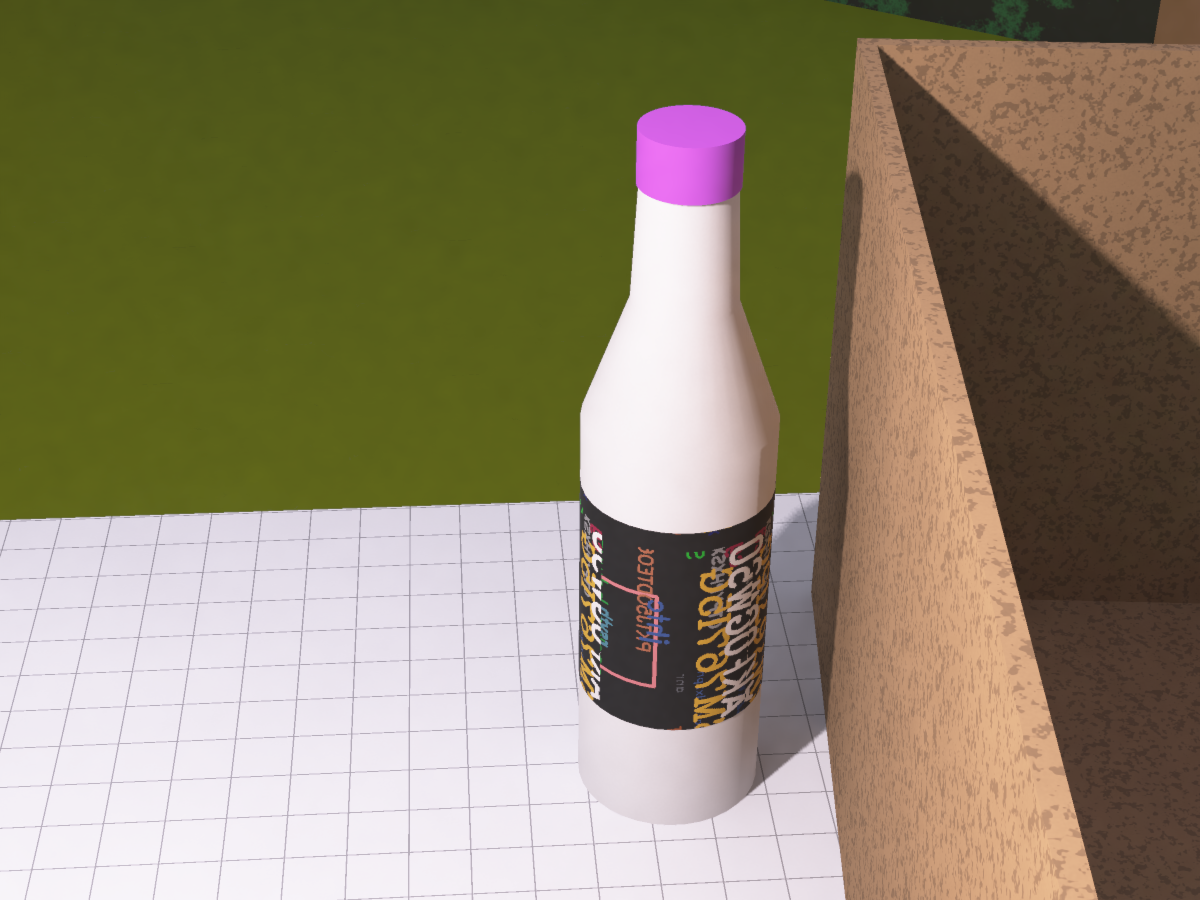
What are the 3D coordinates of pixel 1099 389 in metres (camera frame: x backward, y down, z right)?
(-0.705, -0.021, 0.175)

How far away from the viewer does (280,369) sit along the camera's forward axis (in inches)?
102.14

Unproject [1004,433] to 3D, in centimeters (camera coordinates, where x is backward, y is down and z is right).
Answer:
(-71.6, -0.6, 14.4)

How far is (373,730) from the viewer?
27.20 inches

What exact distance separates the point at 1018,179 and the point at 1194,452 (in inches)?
5.08

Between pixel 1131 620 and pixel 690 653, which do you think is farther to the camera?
pixel 1131 620

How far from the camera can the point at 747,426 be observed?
0.584 meters

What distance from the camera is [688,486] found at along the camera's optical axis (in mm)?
583

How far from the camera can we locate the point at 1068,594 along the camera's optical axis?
2.469ft

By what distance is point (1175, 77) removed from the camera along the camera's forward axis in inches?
25.31

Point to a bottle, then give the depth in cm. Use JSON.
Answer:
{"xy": [677, 497], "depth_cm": 58.5}

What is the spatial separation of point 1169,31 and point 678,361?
5.411 feet

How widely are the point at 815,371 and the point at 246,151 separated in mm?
1078

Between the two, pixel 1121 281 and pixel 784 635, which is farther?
pixel 784 635

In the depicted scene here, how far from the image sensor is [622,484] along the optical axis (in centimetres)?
58.9

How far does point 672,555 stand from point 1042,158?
0.188 m

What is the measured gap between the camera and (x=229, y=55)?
3519mm

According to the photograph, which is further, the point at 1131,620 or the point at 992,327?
the point at 1131,620
